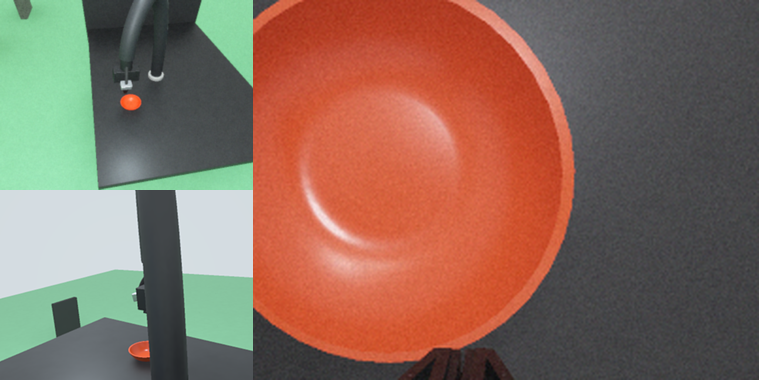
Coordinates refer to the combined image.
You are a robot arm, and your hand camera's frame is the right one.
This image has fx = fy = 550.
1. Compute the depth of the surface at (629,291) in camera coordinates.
17.4 cm
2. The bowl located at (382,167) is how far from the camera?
16.0 cm
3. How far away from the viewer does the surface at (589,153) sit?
16.4 cm
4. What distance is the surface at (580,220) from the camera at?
16.9 cm
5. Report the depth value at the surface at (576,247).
17.0 cm
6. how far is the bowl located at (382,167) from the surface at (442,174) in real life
1.8 cm
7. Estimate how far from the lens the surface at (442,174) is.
16.1 cm
